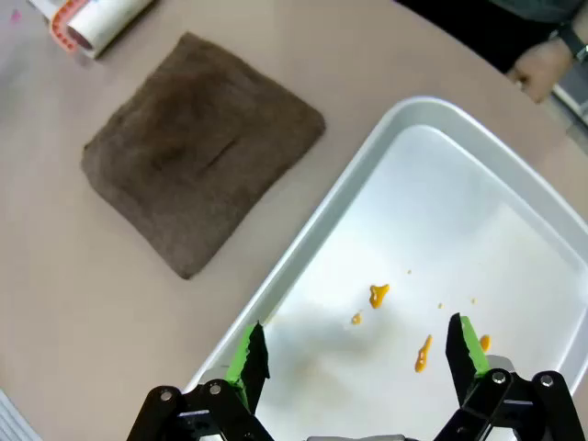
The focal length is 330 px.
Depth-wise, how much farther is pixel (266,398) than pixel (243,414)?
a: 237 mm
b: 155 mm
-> b
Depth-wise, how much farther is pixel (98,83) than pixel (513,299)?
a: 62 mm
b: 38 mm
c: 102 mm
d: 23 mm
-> b
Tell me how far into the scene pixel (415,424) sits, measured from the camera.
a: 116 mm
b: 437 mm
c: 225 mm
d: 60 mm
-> c
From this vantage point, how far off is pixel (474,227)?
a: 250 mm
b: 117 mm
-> a
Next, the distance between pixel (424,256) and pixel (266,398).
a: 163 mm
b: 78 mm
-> a
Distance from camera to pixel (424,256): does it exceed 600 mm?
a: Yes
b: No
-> b
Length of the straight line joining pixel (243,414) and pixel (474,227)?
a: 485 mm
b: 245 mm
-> b
